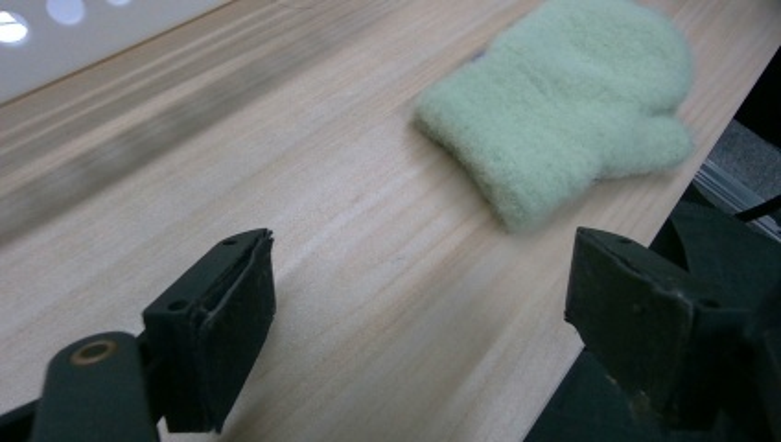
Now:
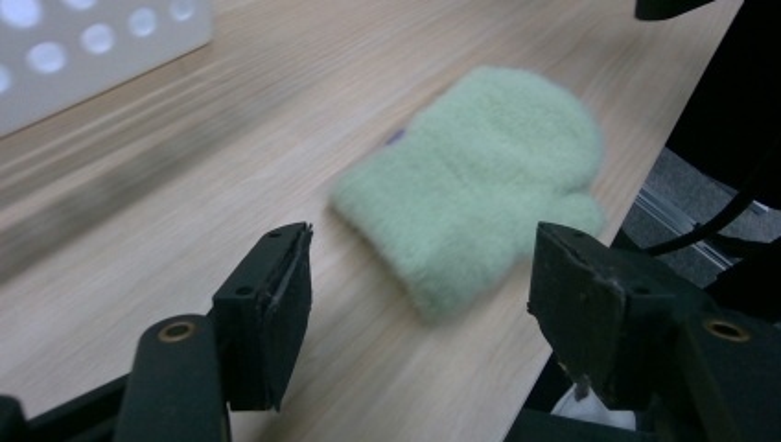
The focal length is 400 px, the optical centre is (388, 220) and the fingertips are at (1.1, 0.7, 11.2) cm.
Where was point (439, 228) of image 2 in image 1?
[524, 137]
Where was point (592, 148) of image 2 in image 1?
[682, 69]
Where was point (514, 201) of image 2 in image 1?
[600, 116]
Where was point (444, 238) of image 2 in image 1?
[530, 146]
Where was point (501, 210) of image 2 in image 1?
[587, 124]
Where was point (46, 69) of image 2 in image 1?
out of view
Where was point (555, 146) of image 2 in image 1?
[642, 66]
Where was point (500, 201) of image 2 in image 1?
[585, 116]
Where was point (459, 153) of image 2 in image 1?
[543, 70]
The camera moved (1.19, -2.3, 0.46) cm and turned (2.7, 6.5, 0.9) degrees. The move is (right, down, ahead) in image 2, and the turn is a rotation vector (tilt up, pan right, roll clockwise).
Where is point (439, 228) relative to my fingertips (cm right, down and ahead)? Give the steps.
Match in image 1: (524, 137)
Lens distortion: small
With the camera's turn undone = (524, 137) rotated by (-2.7, -6.5, -0.9) degrees = (473, 157)
Disparity in y = 157 - 228 = -71 px
Pixels from centre = 157 - 220 = -63 px
Depth = (focal length * move down - pixels from centre * move ahead) / disparity = (400 * (-2.3) - (-63) * 0.46) / (-71) = (-920 - (-28.98)) / (-71) = -891.02 / (-71) = 12.5 cm
Right of the camera = (x - centre x) * depth / focal length = (439 - 388) * 12.5 / 400 = 1.6 cm
Down from the camera = (y - centre y) * depth / focal length = (228 - 220) * 12.5 / 400 = 0.2 cm
From the fingertips = (right, down, depth) - fingertips = (1.6, 0.2, 12.5) - (1.1, 0.7, 11.2) = (0.5, -0.5, 1.3) cm
Would the fingertips close on that exact spot? maybe
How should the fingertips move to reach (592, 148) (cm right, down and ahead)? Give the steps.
Match in image 1: (682, 69)
Lens distortion: small
With the camera's turn undone = (682, 69) rotated by (-2.7, -6.5, -0.9) degrees = (611, 96)
Disparity in y = 96 - 148 = -52 px
Pixels from centre = 96 - 220 = -124 px
Depth = (focal length * move down - pixels from centre * move ahead) / disparity = (400 * (-2.3) - (-124) * 0.46) / (-52) = (-920 - (-57.04)) / (-52) = -862.96 / (-52) = 16.6 cm
Right of the camera = (x - centre x) * depth / focal length = (592 - 388) * 16.6 / 400 = 8.5 cm
Down from the camera = (y - centre y) * depth / focal length = (148 - 220) * 16.6 / 400 = -3.0 cm
From the fingertips = (right, down, depth) - fingertips = (8.5, -3.0, 16.6) - (1.1, 0.7, 11.2) = (7.4, -3.7, 5.4) cm
Would the fingertips close on that exact spot? no
